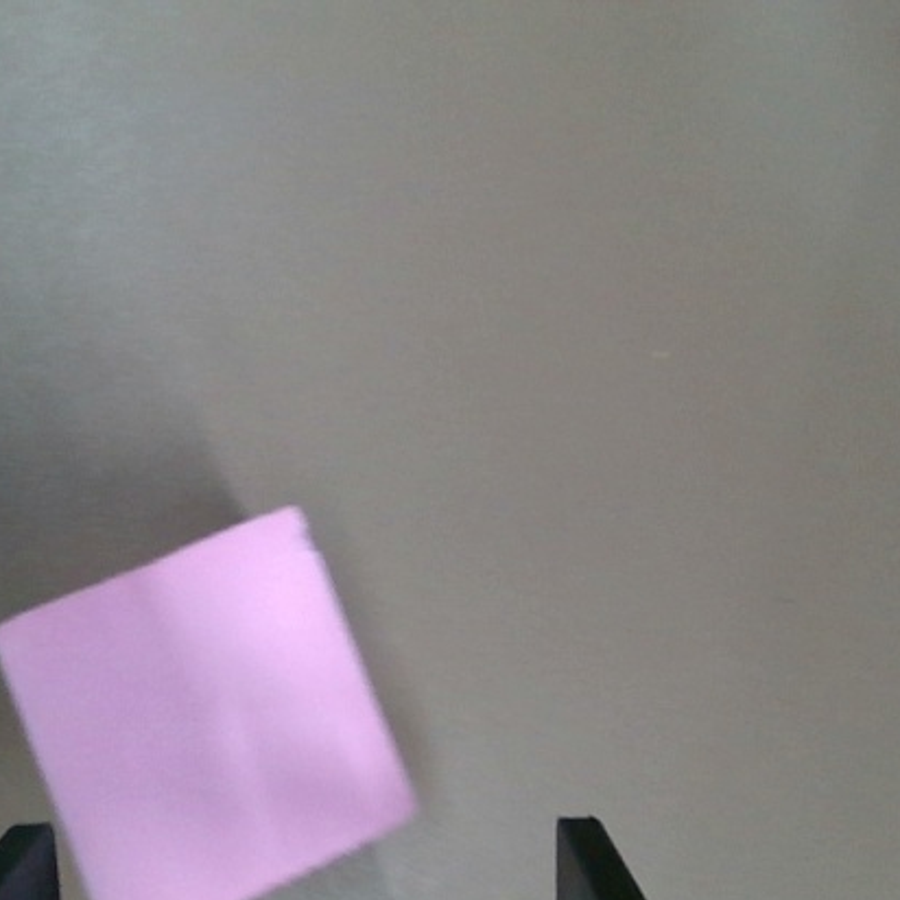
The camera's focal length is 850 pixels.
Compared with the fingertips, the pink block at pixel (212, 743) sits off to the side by 16 mm to the left.
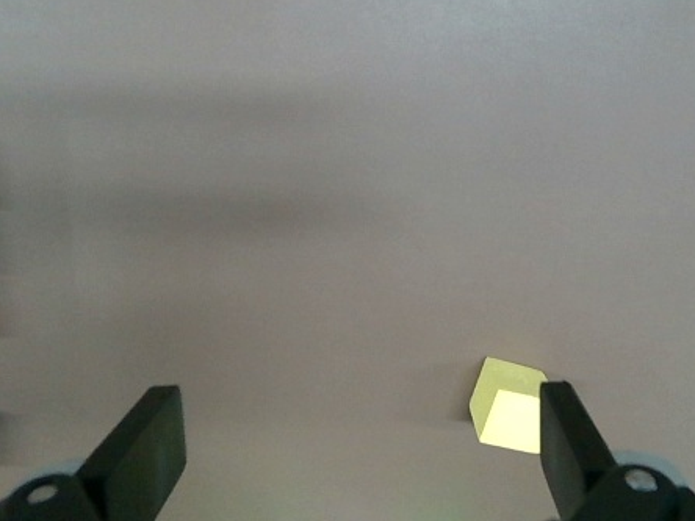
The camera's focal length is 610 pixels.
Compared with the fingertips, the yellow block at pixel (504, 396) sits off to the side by 109 mm to the right.
